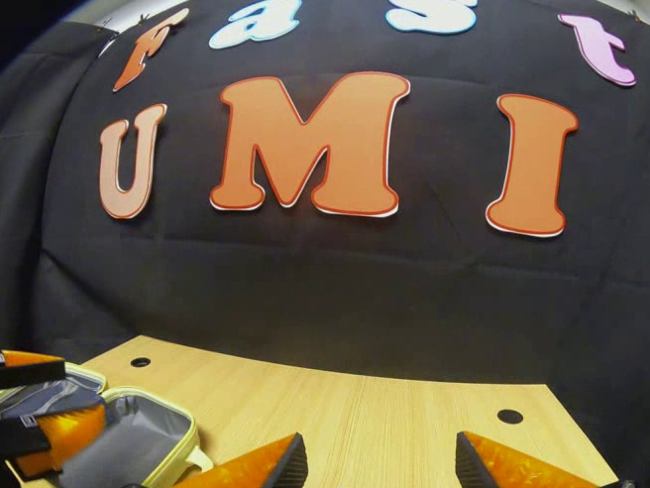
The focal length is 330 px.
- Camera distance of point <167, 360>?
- 663 mm
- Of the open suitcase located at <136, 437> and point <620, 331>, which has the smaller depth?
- the open suitcase located at <136, 437>
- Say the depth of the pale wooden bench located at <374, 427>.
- 450 mm
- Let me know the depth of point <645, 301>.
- 425 mm
